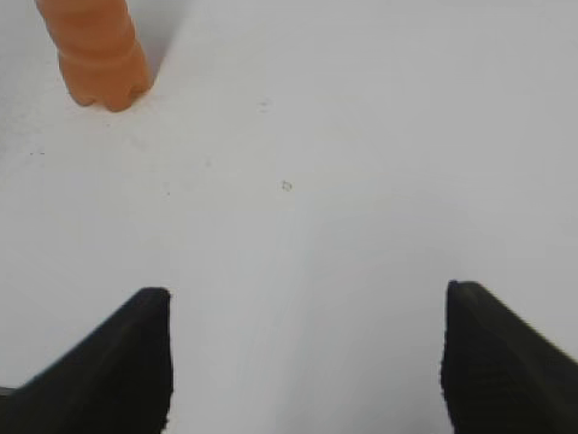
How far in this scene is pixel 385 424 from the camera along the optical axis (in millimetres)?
339

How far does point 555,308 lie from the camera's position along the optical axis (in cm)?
38.1

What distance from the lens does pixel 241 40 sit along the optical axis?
532 mm

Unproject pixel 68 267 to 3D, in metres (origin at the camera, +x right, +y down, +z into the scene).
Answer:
(-0.145, 0.033, 0.398)

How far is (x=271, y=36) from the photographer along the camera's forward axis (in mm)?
536

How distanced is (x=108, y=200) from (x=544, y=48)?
1.310 ft

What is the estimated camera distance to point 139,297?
0.113 meters

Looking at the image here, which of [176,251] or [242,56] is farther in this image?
[242,56]

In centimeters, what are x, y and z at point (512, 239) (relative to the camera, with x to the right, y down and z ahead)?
(15.8, 1.6, 41.1)

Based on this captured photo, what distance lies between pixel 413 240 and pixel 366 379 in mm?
106

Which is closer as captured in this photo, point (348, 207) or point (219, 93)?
point (348, 207)

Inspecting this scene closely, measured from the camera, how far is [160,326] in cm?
11.1

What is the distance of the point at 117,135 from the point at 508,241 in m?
0.303

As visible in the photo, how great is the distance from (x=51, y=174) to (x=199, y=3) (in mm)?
226

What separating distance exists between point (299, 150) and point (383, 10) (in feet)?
0.640

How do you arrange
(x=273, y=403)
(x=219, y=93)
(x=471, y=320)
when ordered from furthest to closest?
(x=219, y=93) > (x=273, y=403) > (x=471, y=320)

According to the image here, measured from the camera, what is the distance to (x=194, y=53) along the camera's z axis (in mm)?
520

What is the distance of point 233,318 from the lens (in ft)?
1.236

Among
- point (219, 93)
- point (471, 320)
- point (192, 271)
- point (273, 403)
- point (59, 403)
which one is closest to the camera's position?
point (59, 403)

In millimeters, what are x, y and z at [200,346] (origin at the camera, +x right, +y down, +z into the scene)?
(-54, 79, 366)

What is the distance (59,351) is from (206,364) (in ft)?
0.290

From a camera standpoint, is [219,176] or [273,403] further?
[219,176]

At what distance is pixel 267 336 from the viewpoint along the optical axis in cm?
36.9
